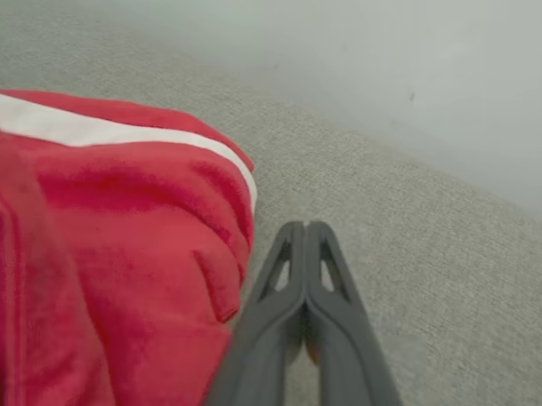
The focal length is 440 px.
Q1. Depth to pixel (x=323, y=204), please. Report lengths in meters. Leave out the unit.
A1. 0.234

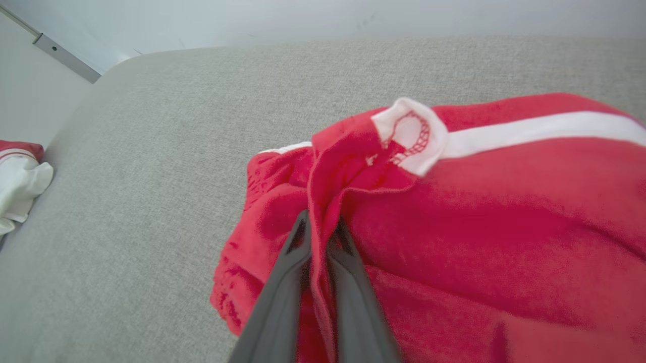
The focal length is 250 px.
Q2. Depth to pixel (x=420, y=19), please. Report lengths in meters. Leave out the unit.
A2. 0.409

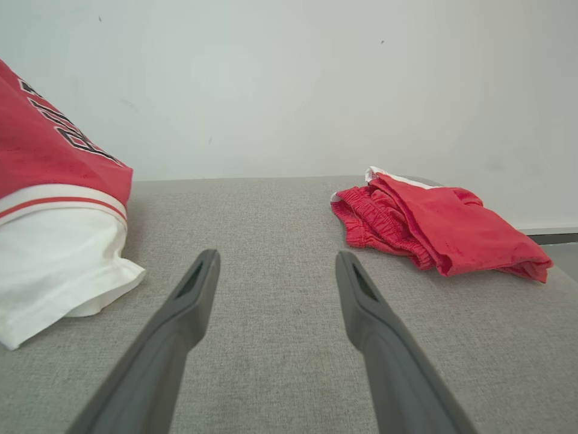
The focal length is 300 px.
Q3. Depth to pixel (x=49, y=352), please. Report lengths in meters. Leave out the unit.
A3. 0.181

